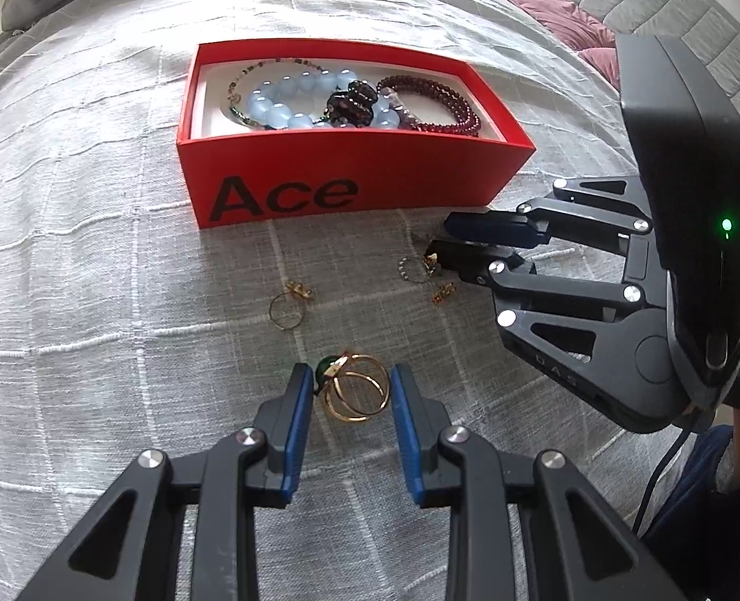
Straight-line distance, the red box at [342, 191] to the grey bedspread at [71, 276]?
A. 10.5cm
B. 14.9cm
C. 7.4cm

B

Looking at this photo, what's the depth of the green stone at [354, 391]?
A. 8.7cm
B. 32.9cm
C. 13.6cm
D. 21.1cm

C

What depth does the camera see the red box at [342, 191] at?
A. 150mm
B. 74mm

A

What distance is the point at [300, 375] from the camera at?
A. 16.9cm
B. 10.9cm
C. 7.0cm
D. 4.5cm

B

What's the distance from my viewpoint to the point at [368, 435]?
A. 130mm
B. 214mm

A

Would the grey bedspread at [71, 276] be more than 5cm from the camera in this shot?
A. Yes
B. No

A

